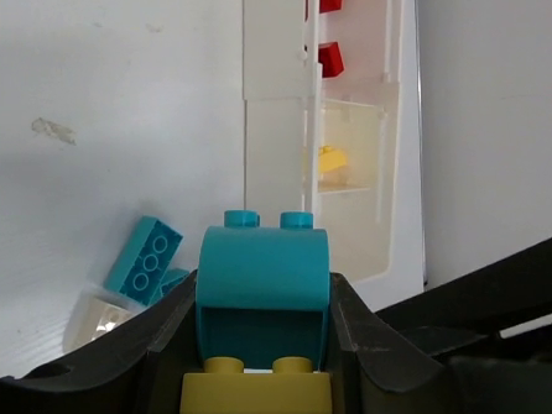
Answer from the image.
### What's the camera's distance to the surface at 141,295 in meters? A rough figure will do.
0.37 metres

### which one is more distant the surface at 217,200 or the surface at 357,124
The surface at 357,124

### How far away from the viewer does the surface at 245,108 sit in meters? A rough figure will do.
0.46 metres

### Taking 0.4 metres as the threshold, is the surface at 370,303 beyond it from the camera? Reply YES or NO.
YES

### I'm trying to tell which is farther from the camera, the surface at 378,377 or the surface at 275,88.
The surface at 275,88

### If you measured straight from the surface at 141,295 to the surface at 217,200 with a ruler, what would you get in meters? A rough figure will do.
0.12 metres

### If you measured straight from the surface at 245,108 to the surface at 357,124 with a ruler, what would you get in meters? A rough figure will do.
0.13 metres

